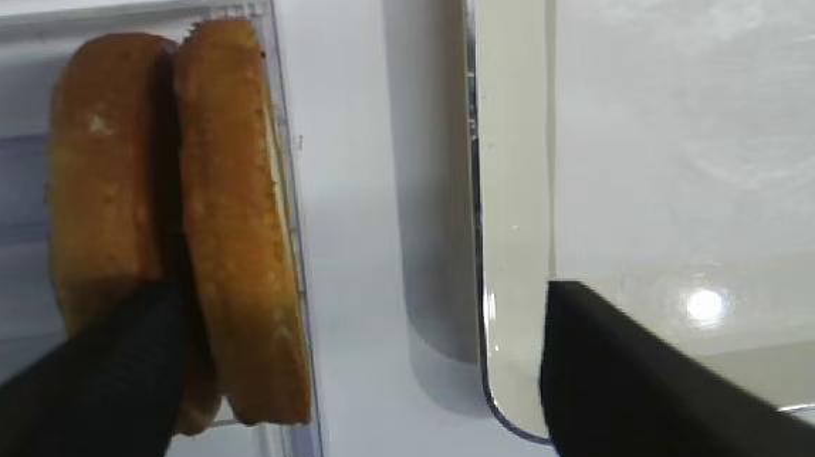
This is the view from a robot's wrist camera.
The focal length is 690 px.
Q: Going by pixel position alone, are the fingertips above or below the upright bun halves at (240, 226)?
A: below
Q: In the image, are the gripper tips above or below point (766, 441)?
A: above
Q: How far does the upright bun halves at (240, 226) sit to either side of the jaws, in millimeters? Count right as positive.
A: -23
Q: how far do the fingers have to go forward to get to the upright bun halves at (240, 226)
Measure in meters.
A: 0.012
